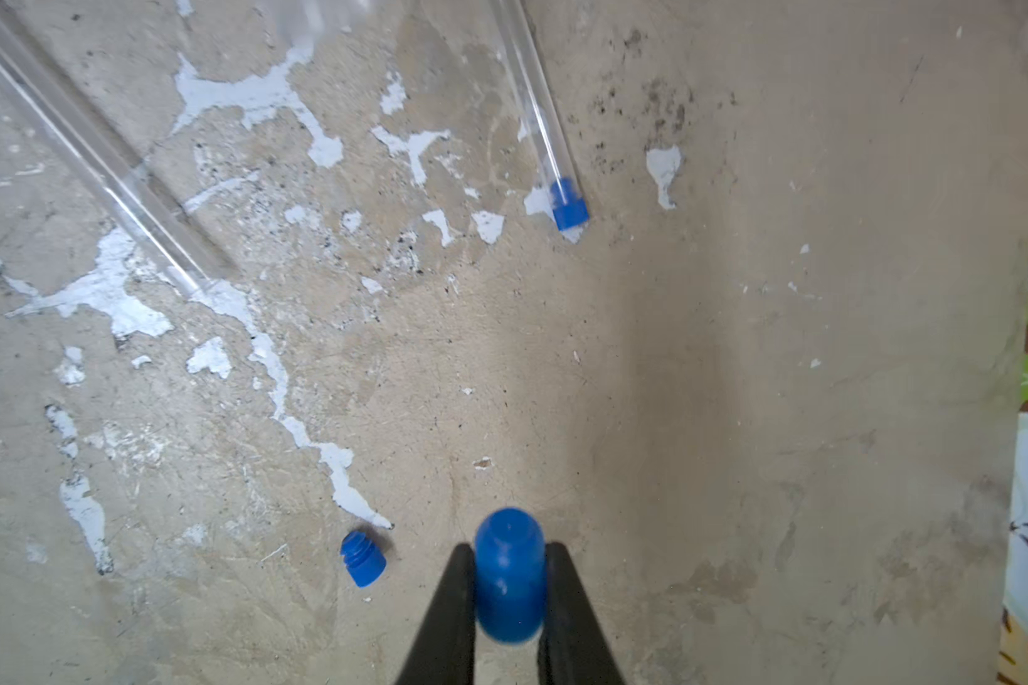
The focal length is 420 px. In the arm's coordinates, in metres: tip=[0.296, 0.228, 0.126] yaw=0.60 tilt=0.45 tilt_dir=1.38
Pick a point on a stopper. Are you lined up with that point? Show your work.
Stopper: pixel (510, 579)
Spot straight below the gripper: (507, 569)
Error right in the image ≈ -0.005 m
Error up in the image ≈ 0.009 m, after correcting for the viewing angle (in raw pixels, the point is below the landing spot)
Image right, in the arm's axes = (cos(yaw), sin(yaw)) = (cos(0.60), sin(0.60)) = (0.825, 0.565)
Image up, in the arm's axes = (-sin(yaw), cos(yaw)) = (-0.565, 0.825)
Move = error right · image right + error up · image up = -0.005 · (0.825, 0.565) + 0.009 · (-0.565, 0.825) = (-0.009, 0.005) m
Target = tip + move = (0.296, 0.228) + (-0.009, 0.005) = (0.287, 0.233) m
Distance to move = √((-0.009)² + 0.005²) = 0.010 m
Lined up (within 0.02 m)? 0.010 < 0.02, so yes
